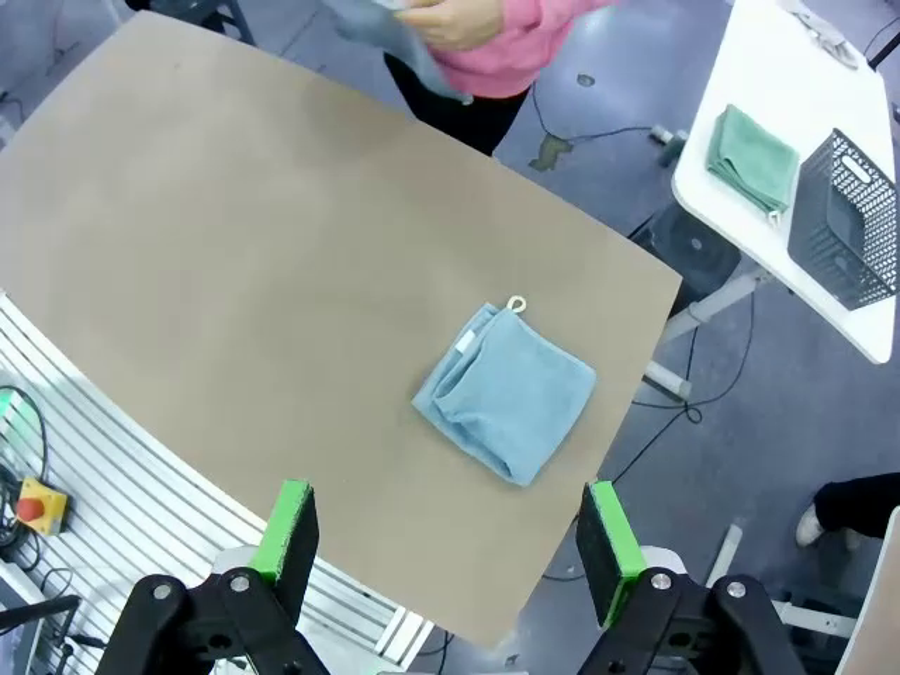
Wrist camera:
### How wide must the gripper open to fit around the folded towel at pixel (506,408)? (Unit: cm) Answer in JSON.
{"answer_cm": 18.1}

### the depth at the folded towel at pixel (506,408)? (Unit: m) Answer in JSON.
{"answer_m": 0.611}

